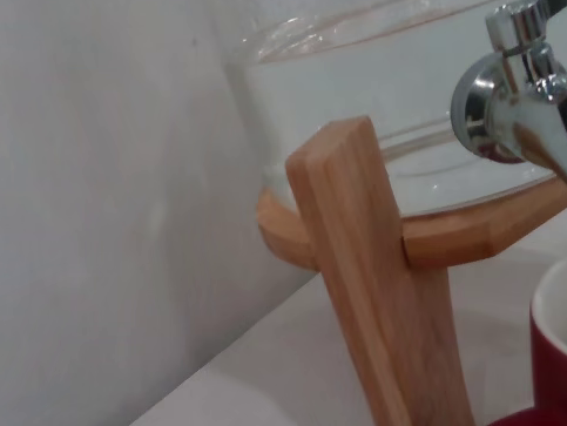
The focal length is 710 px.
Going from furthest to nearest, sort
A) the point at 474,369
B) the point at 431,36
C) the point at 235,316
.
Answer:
the point at 235,316 > the point at 474,369 > the point at 431,36

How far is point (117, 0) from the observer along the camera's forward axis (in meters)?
0.354

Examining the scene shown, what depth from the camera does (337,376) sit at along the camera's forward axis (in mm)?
343

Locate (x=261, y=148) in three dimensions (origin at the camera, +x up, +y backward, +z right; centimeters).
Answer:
(2.4, -26.7, -0.8)

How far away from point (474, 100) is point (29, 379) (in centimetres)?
24.2

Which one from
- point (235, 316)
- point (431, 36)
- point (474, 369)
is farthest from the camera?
point (235, 316)

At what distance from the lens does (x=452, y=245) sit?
215mm

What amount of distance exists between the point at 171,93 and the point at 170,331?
0.420 ft

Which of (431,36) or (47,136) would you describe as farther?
(47,136)

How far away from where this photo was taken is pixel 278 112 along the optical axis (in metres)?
0.242

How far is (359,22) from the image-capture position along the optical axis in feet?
0.894

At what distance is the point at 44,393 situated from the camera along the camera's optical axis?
0.339 m

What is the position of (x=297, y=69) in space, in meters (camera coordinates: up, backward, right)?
(0.045, -0.227, 0.004)

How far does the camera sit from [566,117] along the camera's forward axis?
0.179 m

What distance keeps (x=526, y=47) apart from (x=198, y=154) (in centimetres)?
24.1

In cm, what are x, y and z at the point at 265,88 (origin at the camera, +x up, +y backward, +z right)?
(4.2, -24.1, -0.6)

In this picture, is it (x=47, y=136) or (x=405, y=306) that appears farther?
(x=47, y=136)

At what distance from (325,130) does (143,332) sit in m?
0.206

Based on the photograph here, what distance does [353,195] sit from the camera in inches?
7.87

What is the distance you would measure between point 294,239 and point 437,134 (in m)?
0.062

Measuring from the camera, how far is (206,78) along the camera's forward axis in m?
0.394

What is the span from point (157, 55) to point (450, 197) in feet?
0.664
